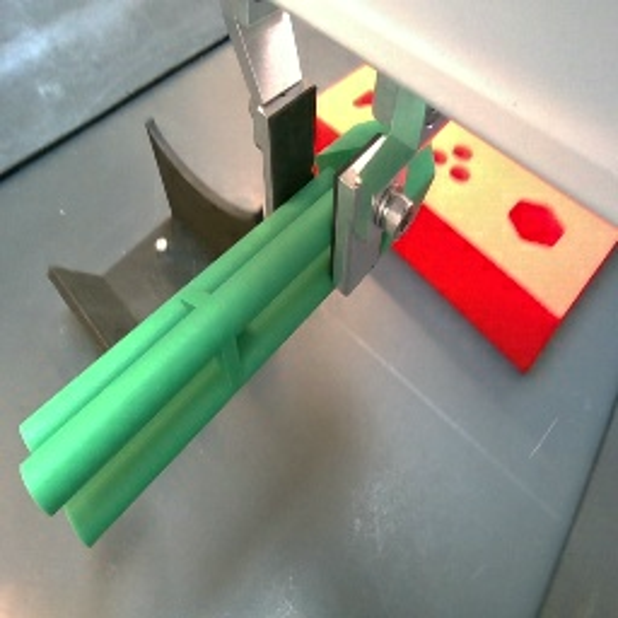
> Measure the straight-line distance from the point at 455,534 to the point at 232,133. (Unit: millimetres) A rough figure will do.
336
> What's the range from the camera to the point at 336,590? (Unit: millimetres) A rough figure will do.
199
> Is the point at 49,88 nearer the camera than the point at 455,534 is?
No.
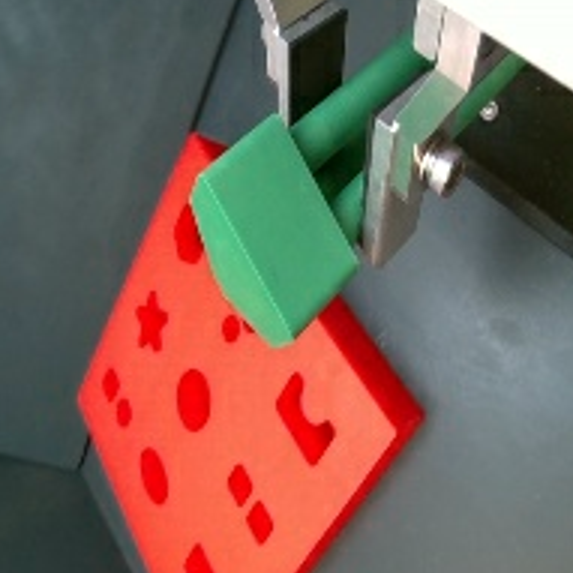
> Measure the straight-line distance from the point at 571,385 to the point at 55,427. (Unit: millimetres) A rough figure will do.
488
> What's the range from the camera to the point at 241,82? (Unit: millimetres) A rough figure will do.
405
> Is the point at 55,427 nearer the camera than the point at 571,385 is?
No.
